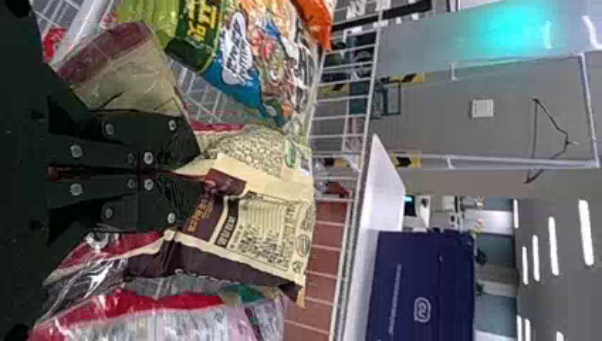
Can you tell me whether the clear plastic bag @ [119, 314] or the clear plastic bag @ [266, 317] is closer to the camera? The clear plastic bag @ [119, 314]
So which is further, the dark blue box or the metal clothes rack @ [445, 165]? The metal clothes rack
